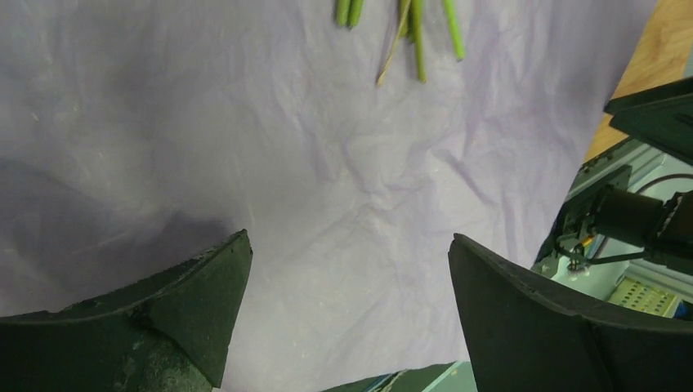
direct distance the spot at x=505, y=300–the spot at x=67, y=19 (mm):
153
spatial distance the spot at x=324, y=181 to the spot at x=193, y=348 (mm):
103
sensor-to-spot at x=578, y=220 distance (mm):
428
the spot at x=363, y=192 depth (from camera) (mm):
199
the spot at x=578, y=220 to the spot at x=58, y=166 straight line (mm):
489
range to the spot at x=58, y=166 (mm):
115
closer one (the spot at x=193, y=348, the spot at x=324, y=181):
spot at x=193, y=348
